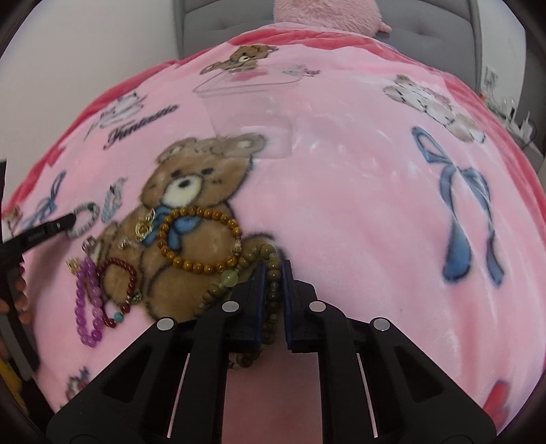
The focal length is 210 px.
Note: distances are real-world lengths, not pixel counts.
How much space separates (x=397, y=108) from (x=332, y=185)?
7.61 inches

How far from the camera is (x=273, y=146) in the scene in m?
0.208

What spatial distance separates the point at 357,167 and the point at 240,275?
0.425ft

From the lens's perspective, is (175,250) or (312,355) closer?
(312,355)

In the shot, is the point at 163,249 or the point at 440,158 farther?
the point at 440,158

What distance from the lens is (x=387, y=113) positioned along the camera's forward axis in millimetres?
220

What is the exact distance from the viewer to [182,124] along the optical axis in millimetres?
275

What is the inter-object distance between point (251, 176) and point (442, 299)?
7.06 inches

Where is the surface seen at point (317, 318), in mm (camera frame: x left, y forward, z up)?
(-17, 69, -38)

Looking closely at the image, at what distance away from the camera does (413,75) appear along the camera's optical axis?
35.8cm

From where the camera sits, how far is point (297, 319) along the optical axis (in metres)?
0.072

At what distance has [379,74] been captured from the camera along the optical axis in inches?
14.08

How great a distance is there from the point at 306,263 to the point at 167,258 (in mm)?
97

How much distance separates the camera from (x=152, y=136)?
27.2cm

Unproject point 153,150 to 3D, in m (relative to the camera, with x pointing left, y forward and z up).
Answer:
(0.161, 0.245, 0.089)

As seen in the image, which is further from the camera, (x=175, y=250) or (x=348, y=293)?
(x=175, y=250)

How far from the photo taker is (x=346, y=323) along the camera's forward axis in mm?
64
